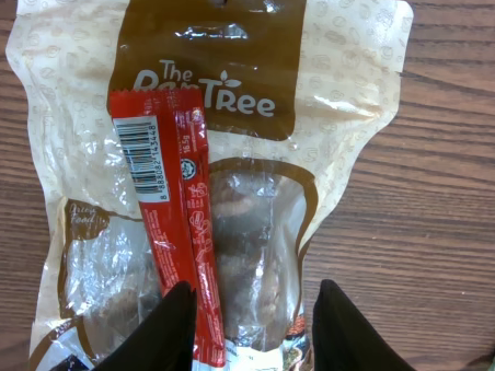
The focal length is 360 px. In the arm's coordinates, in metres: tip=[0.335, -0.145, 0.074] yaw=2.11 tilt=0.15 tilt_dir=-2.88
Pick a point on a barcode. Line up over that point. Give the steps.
Barcode: at (136, 129)
Spot straight below the gripper: (243, 214)
Gap right in the image ≈ -0.039 m
Gap up in the image ≈ 0.038 m
Image right, in the arm's axes = (cos(yaw), sin(yaw)) = (cos(2.11), sin(2.11)) = (-0.513, 0.858)
Image up, in the arm's axes = (-sin(yaw), cos(yaw)) = (-0.858, -0.513)
Move = gap right * image right + gap up * image up = -0.039 * (-0.513, 0.858) + 0.038 * (-0.858, -0.513) = (-0.013, -0.053) m
Target = tip + move = (0.335, -0.145) + (-0.013, -0.053) = (0.322, -0.198) m
Distance to move = sqrt((-0.013)^2 + (-0.053)^2) = 0.055 m
Lined up before moving (within 0.02 m)? 0.055 >= 0.02, so no
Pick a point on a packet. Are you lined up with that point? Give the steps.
Packet: at (289, 54)
Spot straight below the gripper: (243, 214)
Gap right in the image ≈ 0.018 m
Gap up in the image ≈ 0.064 m
Image right, in the arm's axes = (cos(yaw), sin(yaw)) = (cos(2.11), sin(2.11)) = (-0.513, 0.858)
Image up, in the arm's axes = (-sin(yaw), cos(yaw)) = (-0.858, -0.513)
Move = gap right * image right + gap up * image up = 0.018 * (-0.513, 0.858) + 0.064 * (-0.858, -0.513) = (-0.064, -0.017) m
Target = tip + move = (0.335, -0.145) + (-0.064, -0.017) = (0.271, -0.162) m
Distance to move = sqrt((-0.064)^2 + (-0.017)^2) = 0.066 m
Lined up (within 0.02 m)? 0.066 >= 0.02, so no
